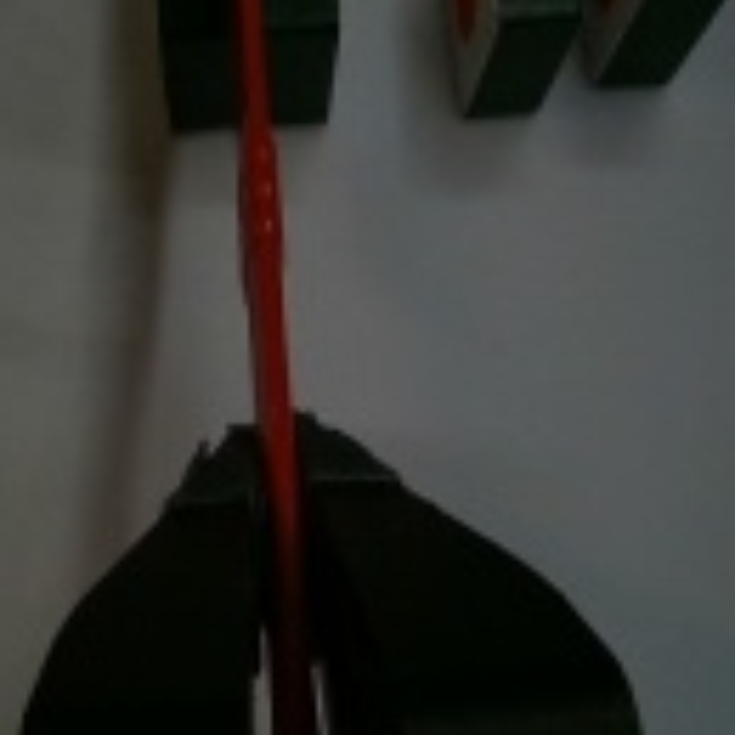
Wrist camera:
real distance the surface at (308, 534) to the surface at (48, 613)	12.1 centimeters
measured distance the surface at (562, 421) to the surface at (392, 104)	7.6 centimeters
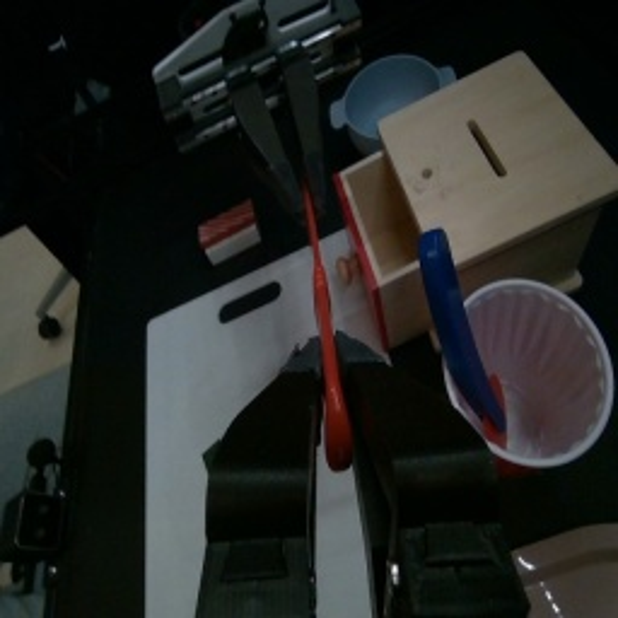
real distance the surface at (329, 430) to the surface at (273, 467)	3.0 centimeters
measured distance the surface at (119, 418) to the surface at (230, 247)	18.9 centimeters
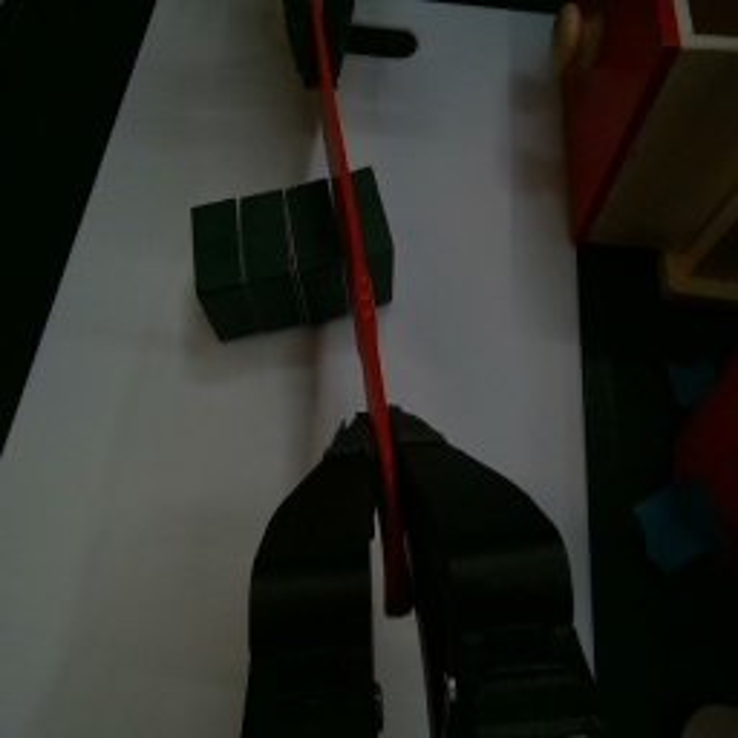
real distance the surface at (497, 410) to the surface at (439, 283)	5.8 centimeters
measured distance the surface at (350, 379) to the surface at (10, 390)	16.9 centimeters
